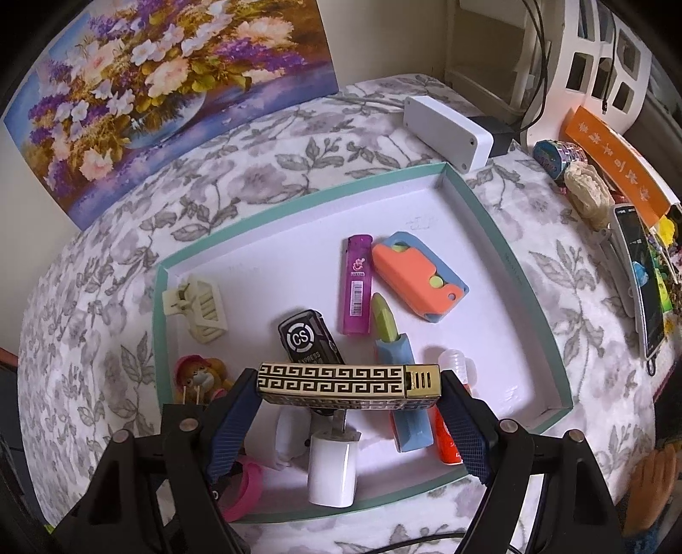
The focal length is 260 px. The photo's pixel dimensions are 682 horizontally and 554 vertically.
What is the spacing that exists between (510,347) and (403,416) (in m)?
0.101

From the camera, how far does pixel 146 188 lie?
0.305m

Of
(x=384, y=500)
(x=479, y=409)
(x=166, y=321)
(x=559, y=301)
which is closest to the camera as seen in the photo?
(x=479, y=409)

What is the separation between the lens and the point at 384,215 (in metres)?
0.215

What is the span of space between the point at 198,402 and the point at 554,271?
303mm

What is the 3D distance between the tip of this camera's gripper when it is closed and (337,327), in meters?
0.059

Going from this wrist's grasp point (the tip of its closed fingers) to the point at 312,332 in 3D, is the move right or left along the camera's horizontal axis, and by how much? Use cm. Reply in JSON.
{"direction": "left", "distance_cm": 2.1}

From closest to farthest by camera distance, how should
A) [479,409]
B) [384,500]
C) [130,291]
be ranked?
1. [479,409]
2. [384,500]
3. [130,291]

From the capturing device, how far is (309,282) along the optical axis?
201mm

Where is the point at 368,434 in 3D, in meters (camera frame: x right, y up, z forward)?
(0.015, -0.088, 0.156)

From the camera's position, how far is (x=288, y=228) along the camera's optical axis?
8.66 inches

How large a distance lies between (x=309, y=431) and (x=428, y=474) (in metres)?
0.085

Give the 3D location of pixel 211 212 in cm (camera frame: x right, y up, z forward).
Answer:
(-14.7, 9.7, 25.0)

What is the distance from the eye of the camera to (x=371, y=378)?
0.102 meters

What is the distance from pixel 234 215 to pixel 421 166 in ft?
0.614

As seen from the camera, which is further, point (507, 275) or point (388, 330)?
point (507, 275)

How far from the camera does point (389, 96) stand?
0.300m

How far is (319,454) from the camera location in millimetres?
121

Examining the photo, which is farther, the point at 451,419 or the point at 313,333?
the point at 313,333

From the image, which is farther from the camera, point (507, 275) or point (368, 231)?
point (368, 231)

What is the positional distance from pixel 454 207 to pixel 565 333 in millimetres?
147

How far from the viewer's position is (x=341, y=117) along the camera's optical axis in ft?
0.922

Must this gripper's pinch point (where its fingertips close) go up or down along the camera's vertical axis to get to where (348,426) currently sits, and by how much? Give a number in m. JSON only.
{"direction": "down", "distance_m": 0.047}

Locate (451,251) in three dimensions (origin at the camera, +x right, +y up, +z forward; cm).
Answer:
(8.5, 3.9, 19.6)

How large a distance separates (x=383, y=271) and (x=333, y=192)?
81 millimetres

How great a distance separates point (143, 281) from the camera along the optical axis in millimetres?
232

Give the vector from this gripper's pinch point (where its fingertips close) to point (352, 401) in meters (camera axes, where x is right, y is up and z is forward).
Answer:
(0.002, -0.004, -0.030)
